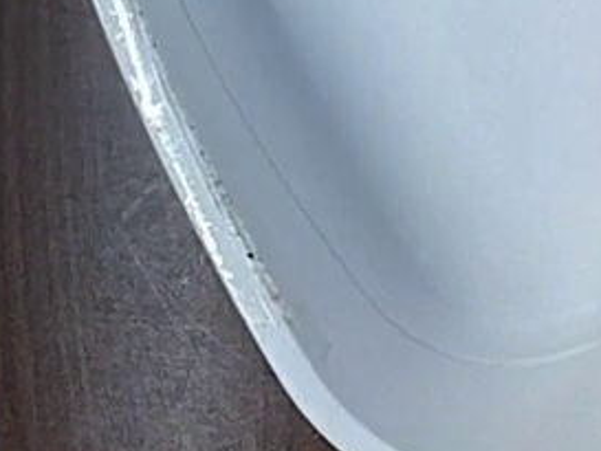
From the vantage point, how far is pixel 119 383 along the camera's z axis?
254 millimetres

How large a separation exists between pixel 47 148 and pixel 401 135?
125mm

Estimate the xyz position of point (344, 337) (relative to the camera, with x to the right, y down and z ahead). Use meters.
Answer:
(0.010, 0.027, 0.181)

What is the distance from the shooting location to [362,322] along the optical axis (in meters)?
0.20

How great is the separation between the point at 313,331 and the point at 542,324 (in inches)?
3.45

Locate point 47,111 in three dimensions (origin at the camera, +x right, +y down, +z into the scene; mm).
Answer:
(-91, -39, 256)

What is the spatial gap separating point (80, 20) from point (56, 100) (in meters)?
0.03

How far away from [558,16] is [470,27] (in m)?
0.03

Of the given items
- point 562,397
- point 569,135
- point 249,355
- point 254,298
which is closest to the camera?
point 254,298

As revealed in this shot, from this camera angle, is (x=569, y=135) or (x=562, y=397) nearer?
(x=562, y=397)

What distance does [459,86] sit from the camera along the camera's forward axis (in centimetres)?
22.6

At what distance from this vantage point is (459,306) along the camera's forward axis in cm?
22.5

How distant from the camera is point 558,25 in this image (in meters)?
0.22

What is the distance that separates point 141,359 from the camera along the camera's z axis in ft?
0.83

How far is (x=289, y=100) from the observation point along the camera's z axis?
23.6 centimetres

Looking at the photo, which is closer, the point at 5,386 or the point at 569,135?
the point at 569,135

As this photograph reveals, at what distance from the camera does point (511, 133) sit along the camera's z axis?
0.22m

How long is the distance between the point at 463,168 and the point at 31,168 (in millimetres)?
150

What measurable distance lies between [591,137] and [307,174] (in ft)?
0.29

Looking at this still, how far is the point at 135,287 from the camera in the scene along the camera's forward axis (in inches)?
9.92

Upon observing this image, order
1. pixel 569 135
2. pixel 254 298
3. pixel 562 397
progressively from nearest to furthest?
pixel 254 298 → pixel 562 397 → pixel 569 135

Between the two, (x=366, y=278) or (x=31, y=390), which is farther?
(x=31, y=390)

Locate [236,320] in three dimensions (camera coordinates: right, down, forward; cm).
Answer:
(-2.1, 3.1, 24.5)
